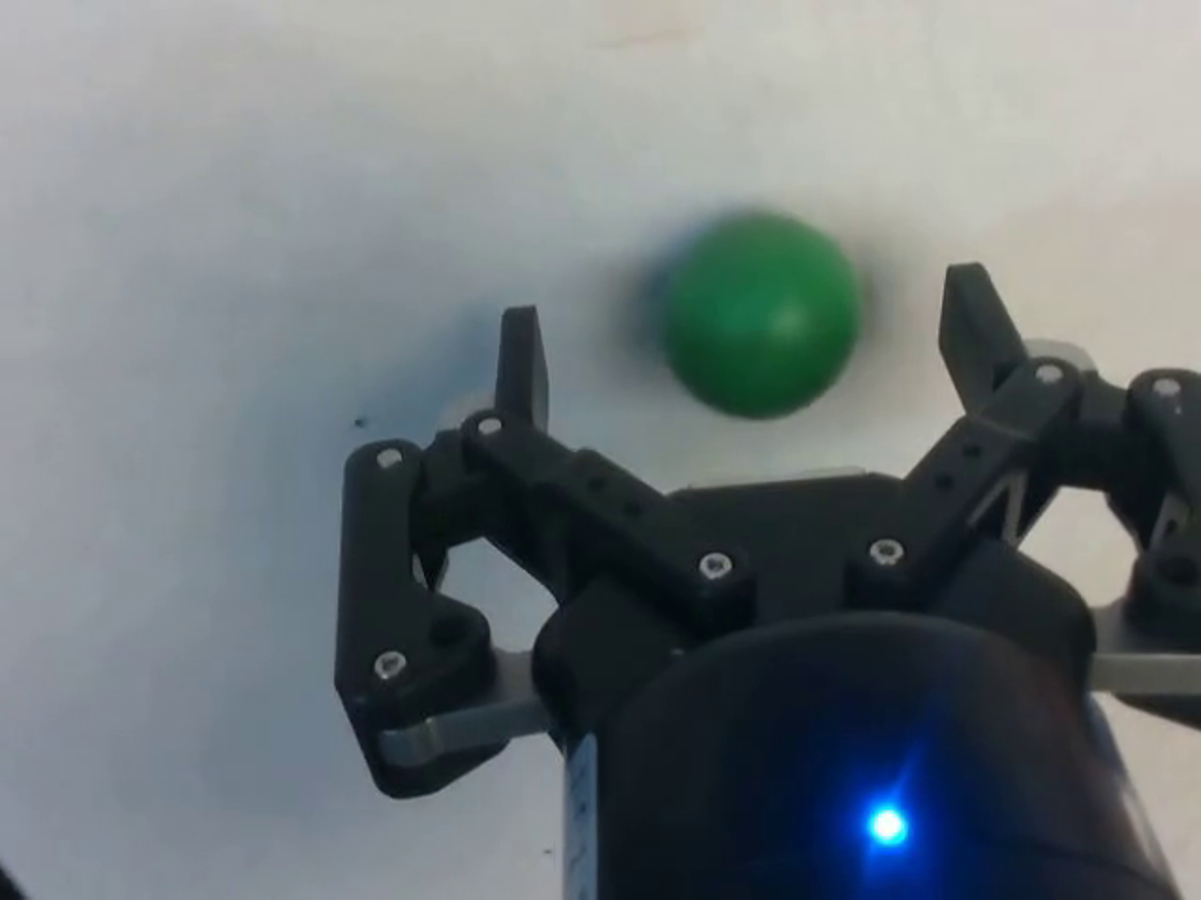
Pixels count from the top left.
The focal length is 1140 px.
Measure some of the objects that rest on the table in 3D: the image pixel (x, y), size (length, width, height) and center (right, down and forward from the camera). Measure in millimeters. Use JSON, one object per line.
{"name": "green ball", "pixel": [762, 314], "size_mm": [39, 35, 45], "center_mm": [33, -34, 249]}

